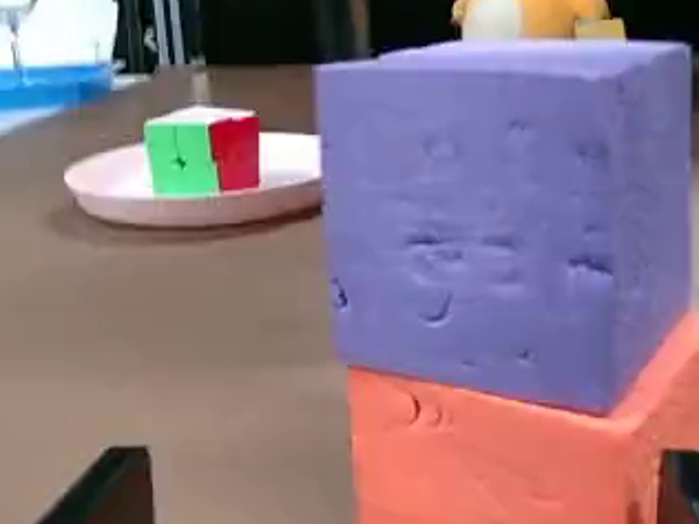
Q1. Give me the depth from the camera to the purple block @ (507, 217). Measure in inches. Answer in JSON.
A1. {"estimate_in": 5.8}

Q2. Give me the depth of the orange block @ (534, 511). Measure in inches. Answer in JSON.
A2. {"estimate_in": 6.4}

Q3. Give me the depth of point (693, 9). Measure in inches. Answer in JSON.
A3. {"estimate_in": 50.2}

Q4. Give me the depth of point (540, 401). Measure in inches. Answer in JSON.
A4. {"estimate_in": 6.1}

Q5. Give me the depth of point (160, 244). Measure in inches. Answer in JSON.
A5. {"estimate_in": 18.6}

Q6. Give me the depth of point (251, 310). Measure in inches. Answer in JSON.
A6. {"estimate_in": 14.7}

